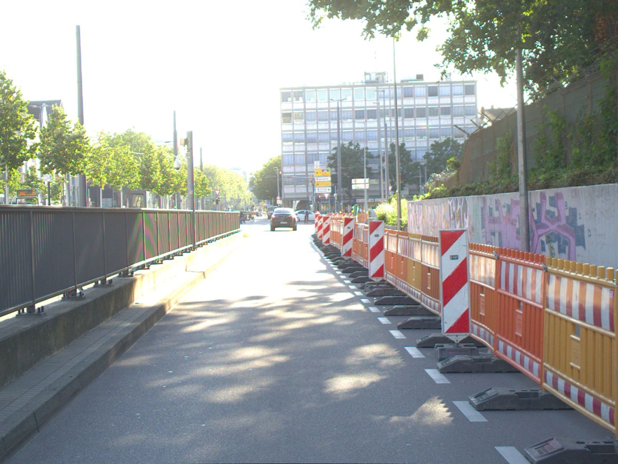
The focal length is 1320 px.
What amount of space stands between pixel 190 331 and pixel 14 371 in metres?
6.33

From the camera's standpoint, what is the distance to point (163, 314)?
677 inches

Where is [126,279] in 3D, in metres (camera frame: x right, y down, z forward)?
(-2.58, 0.67, 18.65)

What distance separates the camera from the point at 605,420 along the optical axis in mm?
8268

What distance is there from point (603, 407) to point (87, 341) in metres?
6.58

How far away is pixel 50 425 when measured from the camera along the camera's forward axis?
355 inches

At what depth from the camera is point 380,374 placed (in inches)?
483

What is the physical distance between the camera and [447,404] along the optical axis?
10.3 m

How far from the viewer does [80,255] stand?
1436 cm

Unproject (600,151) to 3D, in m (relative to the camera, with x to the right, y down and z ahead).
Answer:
(5.91, -1.62, 26.95)

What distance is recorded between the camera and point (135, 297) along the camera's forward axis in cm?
1766

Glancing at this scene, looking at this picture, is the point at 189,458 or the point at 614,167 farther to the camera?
the point at 614,167

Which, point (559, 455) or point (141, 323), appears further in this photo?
point (141, 323)

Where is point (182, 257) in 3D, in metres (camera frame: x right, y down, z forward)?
(-2.57, 0.51, 26.81)

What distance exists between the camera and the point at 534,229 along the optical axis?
24.6 m

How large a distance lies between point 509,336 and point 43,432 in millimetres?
4823

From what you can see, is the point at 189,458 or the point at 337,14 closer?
the point at 189,458

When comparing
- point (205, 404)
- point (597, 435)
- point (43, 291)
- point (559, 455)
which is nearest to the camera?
point (559, 455)

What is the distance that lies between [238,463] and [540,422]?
251 cm

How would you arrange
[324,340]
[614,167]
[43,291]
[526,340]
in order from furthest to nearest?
[614,167] → [324,340] → [43,291] → [526,340]

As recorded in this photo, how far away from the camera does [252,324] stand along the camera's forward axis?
678 inches

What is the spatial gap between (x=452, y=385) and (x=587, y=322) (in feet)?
8.94

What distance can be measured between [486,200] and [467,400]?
21.5 metres
